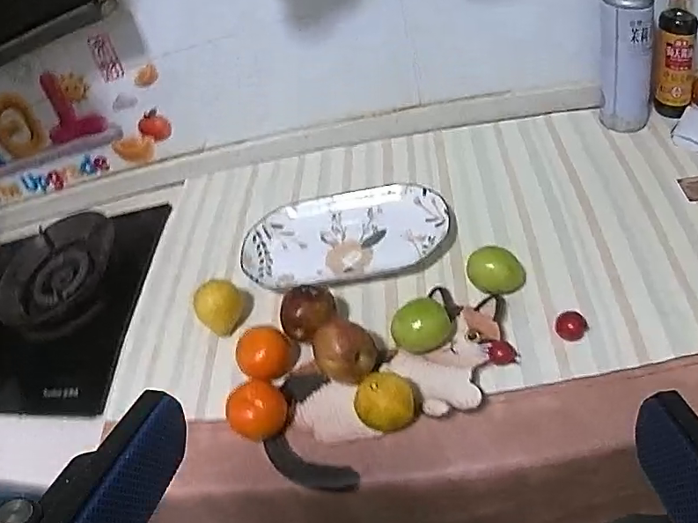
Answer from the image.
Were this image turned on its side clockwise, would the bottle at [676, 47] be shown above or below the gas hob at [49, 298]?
below
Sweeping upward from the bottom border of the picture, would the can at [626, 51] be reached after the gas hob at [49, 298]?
yes
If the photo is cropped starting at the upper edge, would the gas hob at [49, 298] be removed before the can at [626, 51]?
no
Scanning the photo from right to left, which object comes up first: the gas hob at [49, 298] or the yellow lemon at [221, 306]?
the yellow lemon
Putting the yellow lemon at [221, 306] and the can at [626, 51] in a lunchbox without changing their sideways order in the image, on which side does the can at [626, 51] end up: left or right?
right
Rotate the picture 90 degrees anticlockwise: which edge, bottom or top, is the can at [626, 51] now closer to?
top
